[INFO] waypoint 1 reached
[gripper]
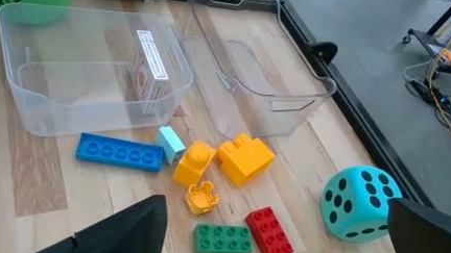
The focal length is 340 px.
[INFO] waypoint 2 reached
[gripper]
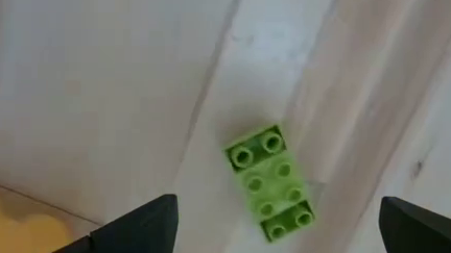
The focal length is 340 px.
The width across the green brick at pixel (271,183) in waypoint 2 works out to 29 millimetres.
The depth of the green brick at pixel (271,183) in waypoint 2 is 174 millimetres.
